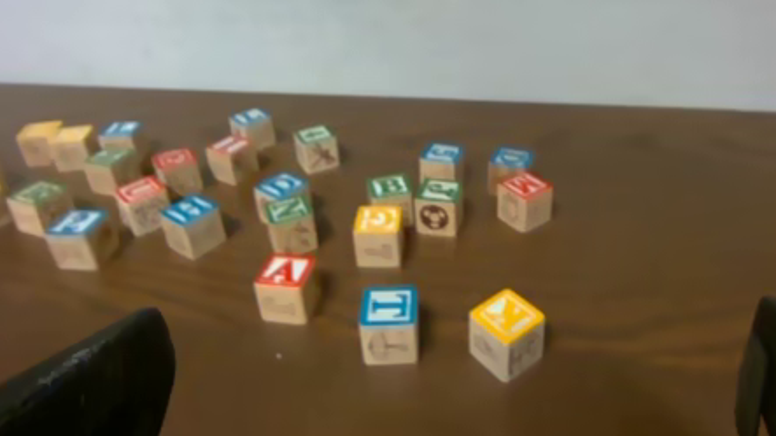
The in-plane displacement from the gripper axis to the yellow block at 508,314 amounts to 3.1 cm to the right and 13.6 cm down.
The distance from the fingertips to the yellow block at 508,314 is 22.1 cm.
